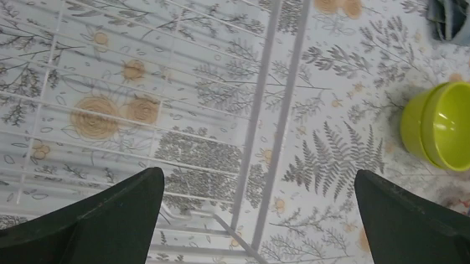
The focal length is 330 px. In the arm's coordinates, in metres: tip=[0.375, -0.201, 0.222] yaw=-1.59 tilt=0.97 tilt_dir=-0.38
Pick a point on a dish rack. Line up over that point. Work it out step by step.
Dish rack: pixel (25, 182)
Going straight down, the gripper lands at: (167, 155)
Gap right in the picture ≈ -0.118 m
Gap up in the picture ≈ -0.021 m
Picture right, in the arm's axes = (cos(yaw), sin(yaw)) = (cos(-1.59), sin(-1.59)) = (-0.019, -1.000)
Picture up, in the arm's axes = (-sin(yaw), cos(yaw)) = (1.000, -0.019)
Move = gap right × picture right + gap up × picture up = -0.118 × (-0.019, -1.000) + (-0.021) × (1.000, -0.019) = (-0.019, 0.118) m
New position = tip + move = (0.375, -0.201) + (-0.019, 0.118) = (0.356, -0.083) m
Distance to move = √((-0.019)² + 0.118²) = 0.120 m
Lined up before the move (within 0.02 m)? 0.120 ≥ 0.02, so no
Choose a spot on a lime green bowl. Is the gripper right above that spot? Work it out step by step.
Lime green bowl: pixel (455, 119)
Going straight down, the gripper lands at: (167, 155)
Gap right in the picture ≈ 0.370 m
Gap up in the picture ≈ 0.045 m
Picture right, in the arm's axes = (cos(yaw), sin(yaw)) = (cos(-1.59), sin(-1.59)) = (-0.019, -1.000)
Picture up, in the arm's axes = (-sin(yaw), cos(yaw)) = (1.000, -0.019)
Move = gap right × picture right + gap up × picture up = 0.370 × (-0.019, -1.000) + 0.045 × (1.000, -0.019) = (0.038, -0.371) m
New position = tip + move = (0.375, -0.201) + (0.038, -0.371) = (0.413, -0.572) m
Distance to move = √(0.038² + (-0.371)²) = 0.373 m
Lined up (within 0.02 m)? 0.373 ≥ 0.02, so no
